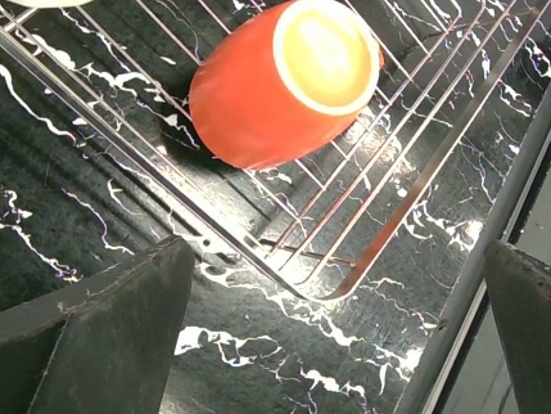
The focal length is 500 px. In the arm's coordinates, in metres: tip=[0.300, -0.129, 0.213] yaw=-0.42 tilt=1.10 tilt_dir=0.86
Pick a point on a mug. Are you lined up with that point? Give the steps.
Mug: at (284, 85)
Where the gripper would land if it went straight down: (188, 256)
Error right in the image ~ 0.009 m
Error up in the image ~ 0.075 m
Image right, in the arm's axes = (cos(yaw), sin(yaw)) = (cos(-0.42), sin(-0.42)) = (0.913, -0.408)
Image up, in the arm's axes = (-sin(yaw), cos(yaw)) = (0.408, 0.913)
Move = error right * image right + error up * image up = 0.009 * (0.913, -0.408) + 0.075 * (0.408, 0.913) = (0.039, 0.065) m
Target = tip + move = (0.300, -0.129) + (0.039, 0.065) = (0.339, -0.064) m
Length of the move = sqrt(0.039**2 + 0.065**2) = 0.076 m
Lined up (within 0.02 m)? 0.076 >= 0.02, so no
